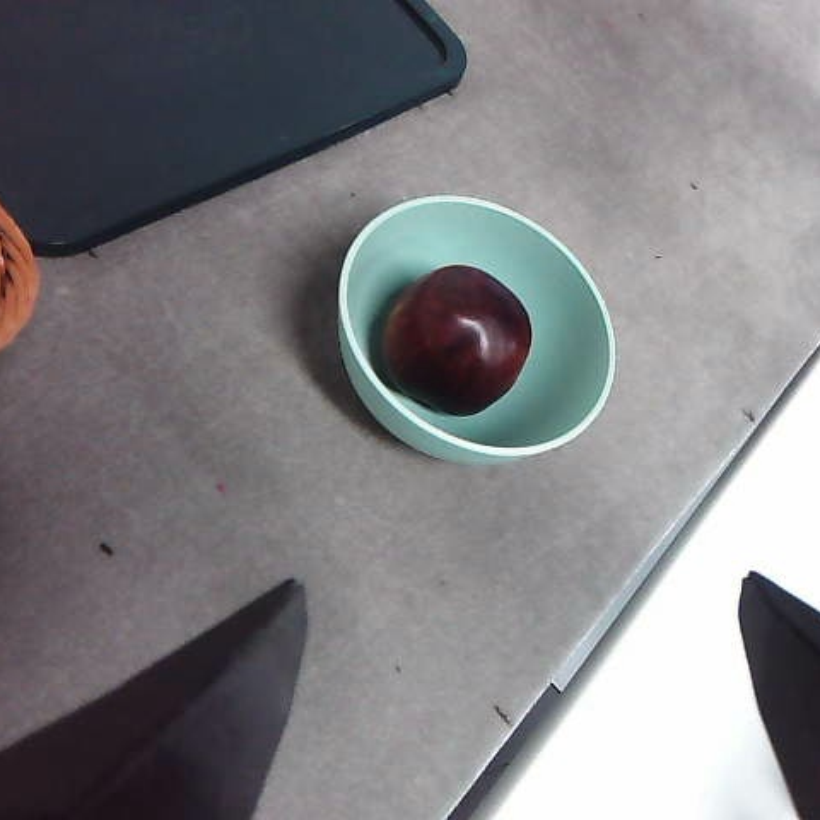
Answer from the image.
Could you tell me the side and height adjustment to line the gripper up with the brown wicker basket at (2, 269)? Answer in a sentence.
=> Adjust 15.9 cm left and 2.9 cm up.
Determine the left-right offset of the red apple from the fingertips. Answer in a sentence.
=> That's 2.8 cm left.
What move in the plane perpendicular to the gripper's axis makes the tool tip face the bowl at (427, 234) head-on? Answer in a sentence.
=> Shift 4.5 cm left and 2.3 cm up.
